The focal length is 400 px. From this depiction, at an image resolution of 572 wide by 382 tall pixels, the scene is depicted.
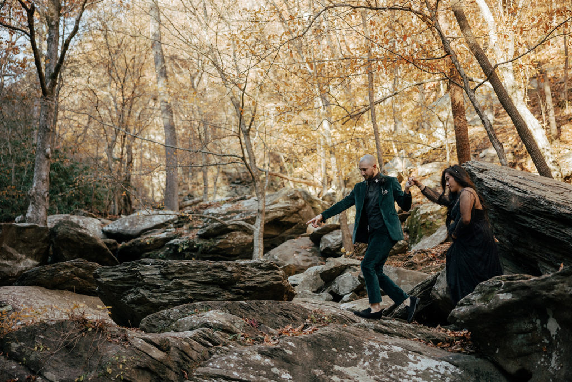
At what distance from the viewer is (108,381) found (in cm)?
294

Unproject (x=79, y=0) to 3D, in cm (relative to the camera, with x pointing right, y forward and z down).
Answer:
(-588, 1139, -541)

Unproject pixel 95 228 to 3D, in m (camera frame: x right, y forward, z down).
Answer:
(-7.02, 14.80, 1.38)

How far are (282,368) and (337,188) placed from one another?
39.6 ft

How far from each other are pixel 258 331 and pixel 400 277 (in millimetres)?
4107

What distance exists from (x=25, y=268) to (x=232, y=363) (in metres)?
9.09

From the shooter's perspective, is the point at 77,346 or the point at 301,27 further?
the point at 301,27

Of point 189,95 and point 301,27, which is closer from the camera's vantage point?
point 301,27

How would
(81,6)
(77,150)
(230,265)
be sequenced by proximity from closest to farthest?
(230,265)
(81,6)
(77,150)

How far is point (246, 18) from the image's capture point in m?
10.8

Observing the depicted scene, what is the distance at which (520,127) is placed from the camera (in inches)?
333

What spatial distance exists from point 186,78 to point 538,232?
87.2 ft

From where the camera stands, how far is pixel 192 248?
13.5 m

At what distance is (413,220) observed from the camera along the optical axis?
41.9ft

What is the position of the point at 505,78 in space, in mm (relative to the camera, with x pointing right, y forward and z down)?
(6155, 11250, -3168)

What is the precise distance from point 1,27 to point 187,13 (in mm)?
5488

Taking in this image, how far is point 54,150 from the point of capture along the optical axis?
1688 centimetres

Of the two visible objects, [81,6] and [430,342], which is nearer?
[430,342]

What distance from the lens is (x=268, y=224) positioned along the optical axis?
14867mm

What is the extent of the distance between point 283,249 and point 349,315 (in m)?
8.32

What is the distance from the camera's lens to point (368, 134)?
16359 millimetres

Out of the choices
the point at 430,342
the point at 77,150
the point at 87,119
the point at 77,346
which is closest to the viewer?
the point at 77,346

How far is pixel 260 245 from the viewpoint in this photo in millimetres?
10906
